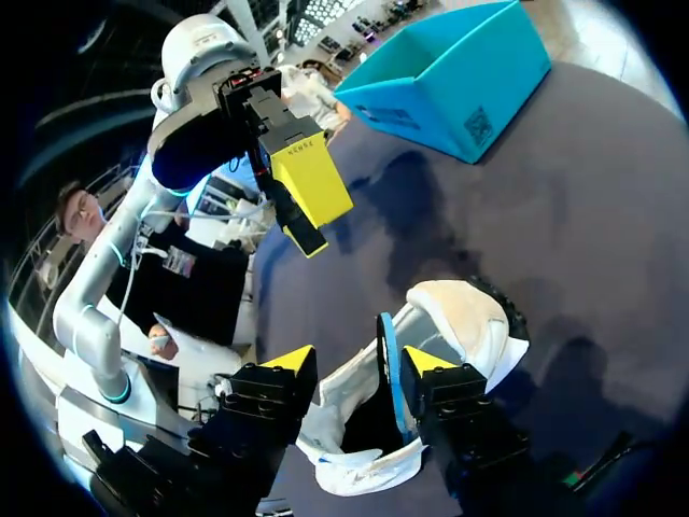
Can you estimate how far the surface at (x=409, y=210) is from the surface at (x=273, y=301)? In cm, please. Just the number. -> 43.2
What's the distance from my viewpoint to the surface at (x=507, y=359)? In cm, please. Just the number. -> 14.0
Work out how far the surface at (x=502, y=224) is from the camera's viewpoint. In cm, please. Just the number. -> 20.6
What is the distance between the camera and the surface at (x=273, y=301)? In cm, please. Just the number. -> 57.1
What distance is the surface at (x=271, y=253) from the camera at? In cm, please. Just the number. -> 72.2
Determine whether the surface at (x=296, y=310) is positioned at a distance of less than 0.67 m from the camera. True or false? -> True
